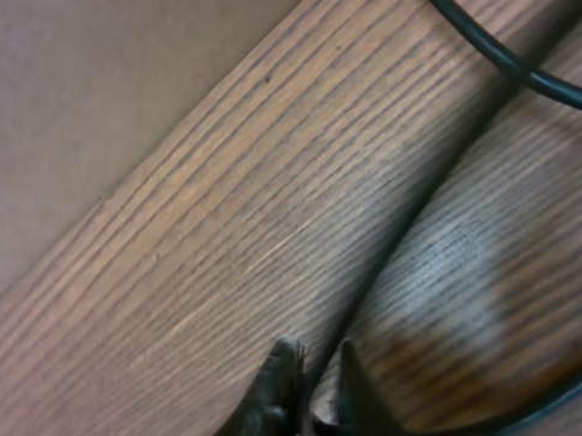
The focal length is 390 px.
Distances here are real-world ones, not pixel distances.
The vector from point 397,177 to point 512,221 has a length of 4.1 cm.
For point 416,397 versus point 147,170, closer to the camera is point 416,397.
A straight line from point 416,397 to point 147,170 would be 15.7 cm long.
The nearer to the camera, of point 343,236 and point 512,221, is point 512,221.
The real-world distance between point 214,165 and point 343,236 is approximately 7.1 cm.
